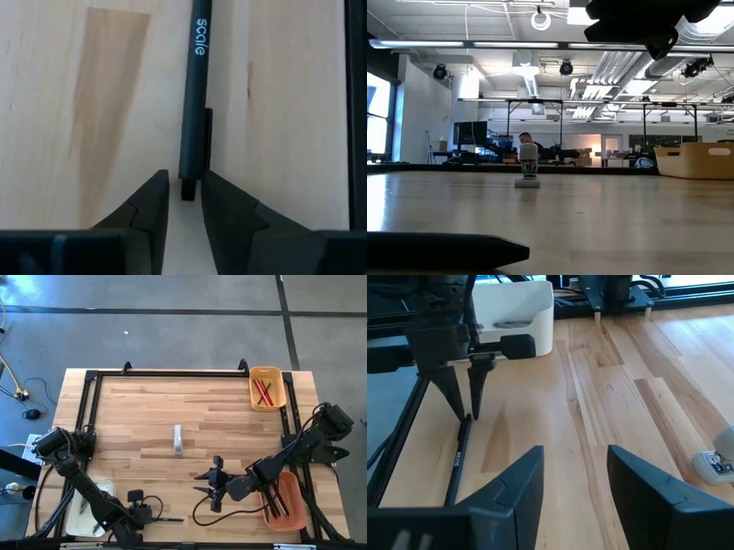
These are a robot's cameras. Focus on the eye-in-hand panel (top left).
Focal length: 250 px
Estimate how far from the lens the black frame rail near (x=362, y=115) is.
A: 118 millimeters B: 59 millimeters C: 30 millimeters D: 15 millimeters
A
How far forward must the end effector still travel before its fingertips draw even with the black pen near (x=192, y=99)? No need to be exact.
11 millimeters
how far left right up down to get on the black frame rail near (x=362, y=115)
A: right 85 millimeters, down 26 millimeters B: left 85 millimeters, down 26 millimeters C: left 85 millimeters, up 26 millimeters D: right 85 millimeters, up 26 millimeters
D
